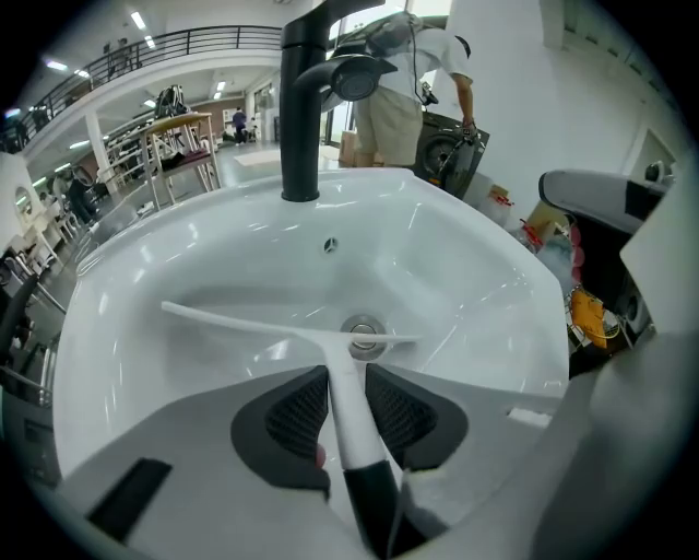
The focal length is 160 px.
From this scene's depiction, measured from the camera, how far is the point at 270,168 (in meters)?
1.706

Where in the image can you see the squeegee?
(264, 327)

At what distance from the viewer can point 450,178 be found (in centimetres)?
119.5

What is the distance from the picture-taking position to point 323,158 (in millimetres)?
2283

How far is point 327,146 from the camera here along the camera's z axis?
3034mm

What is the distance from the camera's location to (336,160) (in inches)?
89.53

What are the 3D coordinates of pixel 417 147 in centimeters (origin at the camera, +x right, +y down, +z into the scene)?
(62.2, -120.8, 117.9)

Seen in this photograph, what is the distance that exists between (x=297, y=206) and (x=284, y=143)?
83mm

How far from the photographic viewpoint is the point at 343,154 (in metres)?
2.137

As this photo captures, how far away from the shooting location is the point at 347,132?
6.170 ft

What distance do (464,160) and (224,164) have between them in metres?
3.091

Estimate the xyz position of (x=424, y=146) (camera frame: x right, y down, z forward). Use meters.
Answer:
(0.668, -1.195, 1.139)

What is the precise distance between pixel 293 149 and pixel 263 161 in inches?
107.17

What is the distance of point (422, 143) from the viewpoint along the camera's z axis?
1.131 m

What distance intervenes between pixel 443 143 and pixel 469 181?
1.450ft
